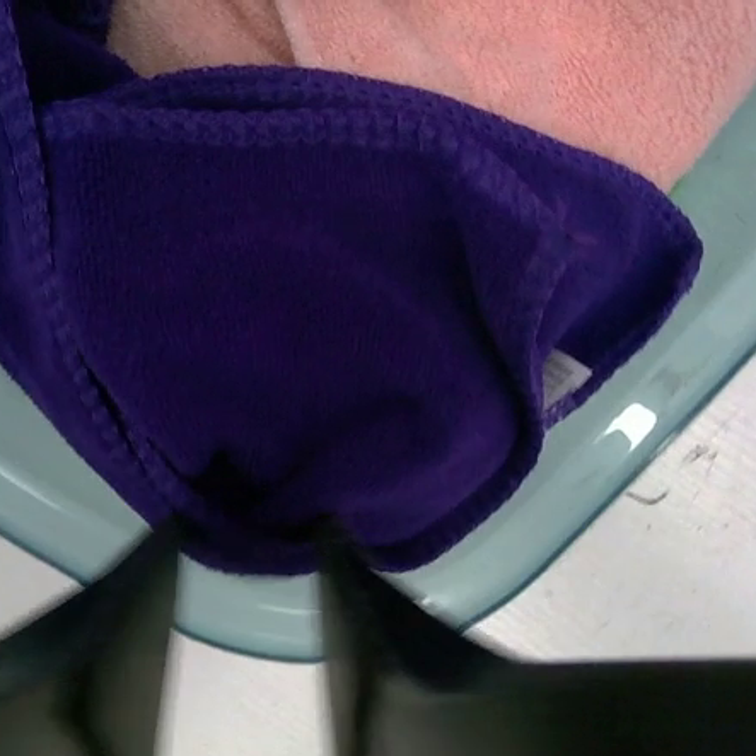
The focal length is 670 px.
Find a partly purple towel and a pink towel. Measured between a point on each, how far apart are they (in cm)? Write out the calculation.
Partly purple towel: pixel (284, 290), depth: about 12.5 cm
Pink towel: pixel (633, 81), depth: about 13.8 cm
Gap across the image: about 8.7 cm
Depth gap = 13.8 - 12.5 = 1.3 cm
Straight-line distance = sqrt(gap across the image^2 + depth gap^2) = sqrt(8.7^2 + 1.3^2) = 8.8 cm
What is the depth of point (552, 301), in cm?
13.6
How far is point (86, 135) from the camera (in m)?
0.109
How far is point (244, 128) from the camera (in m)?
0.112
